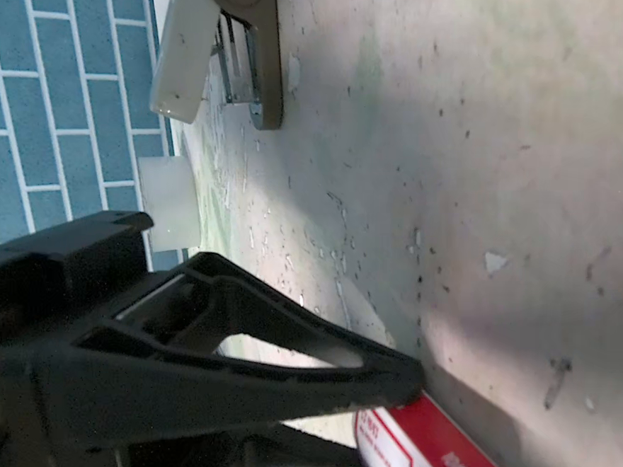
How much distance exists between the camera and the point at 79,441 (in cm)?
11.4

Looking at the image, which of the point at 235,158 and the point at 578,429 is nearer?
the point at 578,429

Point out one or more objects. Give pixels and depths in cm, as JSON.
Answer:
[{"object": "red-and-white box", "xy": [459, 466], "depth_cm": 8.9}]

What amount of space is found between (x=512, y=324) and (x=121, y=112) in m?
0.704

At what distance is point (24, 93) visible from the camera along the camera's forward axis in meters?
0.678

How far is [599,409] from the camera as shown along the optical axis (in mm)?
70

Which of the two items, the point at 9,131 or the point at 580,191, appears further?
the point at 9,131

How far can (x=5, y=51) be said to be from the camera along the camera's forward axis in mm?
667

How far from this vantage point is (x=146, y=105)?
0.722 m

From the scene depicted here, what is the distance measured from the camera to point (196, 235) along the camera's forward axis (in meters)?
0.543

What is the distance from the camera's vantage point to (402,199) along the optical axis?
0.125m

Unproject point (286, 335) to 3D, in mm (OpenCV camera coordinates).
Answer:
(-6, 28, 142)

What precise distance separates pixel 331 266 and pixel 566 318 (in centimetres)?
11.3

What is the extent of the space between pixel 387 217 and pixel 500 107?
0.053m

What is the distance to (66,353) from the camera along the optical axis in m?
0.111

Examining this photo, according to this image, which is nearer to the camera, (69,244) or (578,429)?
(578,429)

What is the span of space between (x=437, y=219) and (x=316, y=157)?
81mm

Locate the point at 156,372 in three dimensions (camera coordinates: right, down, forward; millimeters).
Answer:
(-31, 28, 109)
